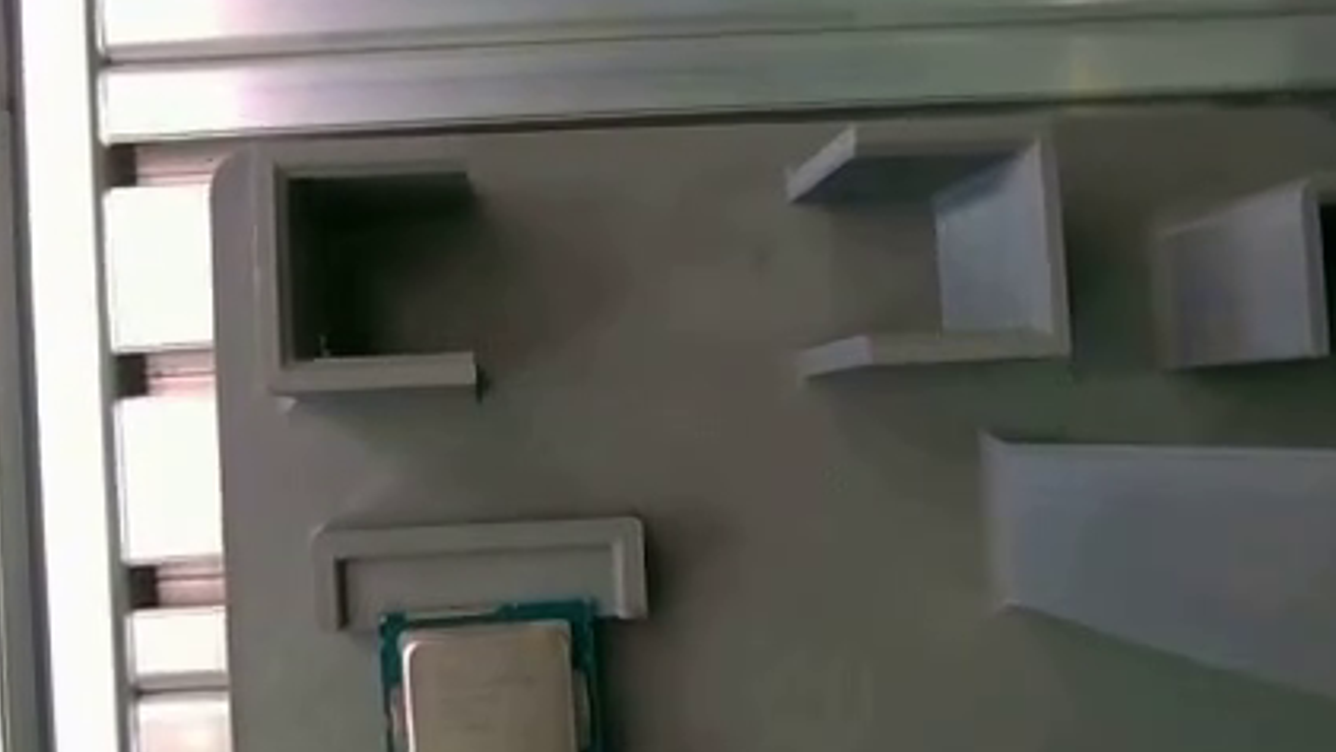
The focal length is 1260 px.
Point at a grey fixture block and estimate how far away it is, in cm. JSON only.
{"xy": [1318, 268], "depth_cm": 20.0}
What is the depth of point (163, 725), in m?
0.24
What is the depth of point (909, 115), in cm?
24.5
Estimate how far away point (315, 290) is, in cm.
21.3
